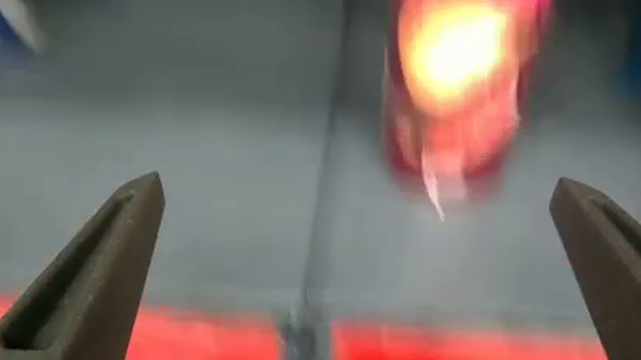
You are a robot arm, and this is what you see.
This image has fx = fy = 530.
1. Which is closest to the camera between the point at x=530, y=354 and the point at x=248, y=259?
The point at x=530, y=354.
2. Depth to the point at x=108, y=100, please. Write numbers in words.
Three hundred twenty-nine millimetres.
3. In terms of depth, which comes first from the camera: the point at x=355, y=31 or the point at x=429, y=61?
The point at x=429, y=61.
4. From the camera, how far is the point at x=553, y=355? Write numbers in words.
Two hundred ten millimetres.
